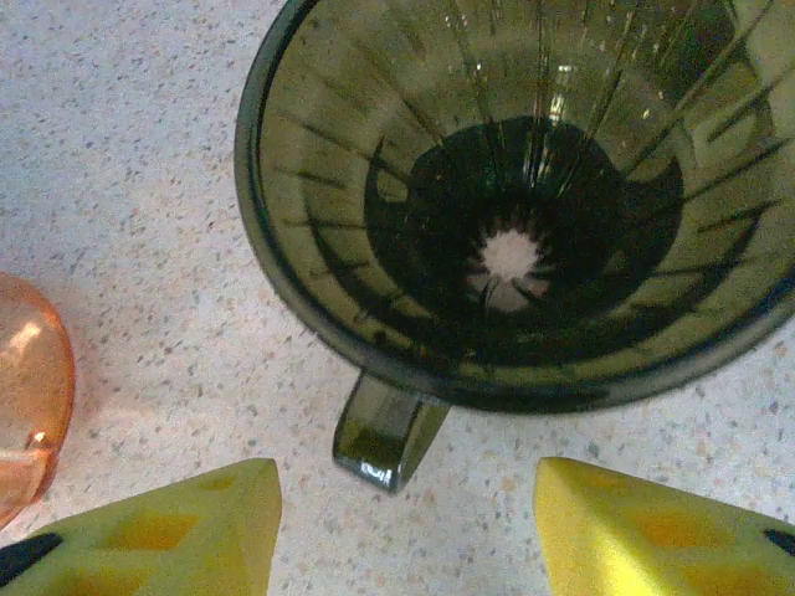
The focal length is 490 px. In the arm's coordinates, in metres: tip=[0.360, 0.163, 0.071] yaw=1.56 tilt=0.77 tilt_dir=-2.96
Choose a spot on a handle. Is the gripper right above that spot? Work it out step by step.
Handle: at (388, 425)
Spot straight below the gripper: (406, 483)
Offset right in the image ≈ -0.001 m
Offset up in the image ≈ 0.011 m
Image right, in the arm's axes = (cos(yaw), sin(yaw)) = (cos(1.56), sin(1.56)) = (0.011, 1.000)
Image up, in the arm's axes = (-sin(yaw), cos(yaw)) = (-1.000, 0.011)
Move = offset right · image right + offset up · image up = -0.001 · (0.011, 1.000) + 0.011 · (-1.000, 0.011) = (-0.011, -0.001) m
New position = tip + move = (0.360, 0.163) + (-0.011, -0.001) = (0.349, 0.162) m
Length of the move = √((-0.011)² + (-0.001)²) = 0.011 m
Lined up (within 0.02 m)? 0.011 < 0.02, so yes
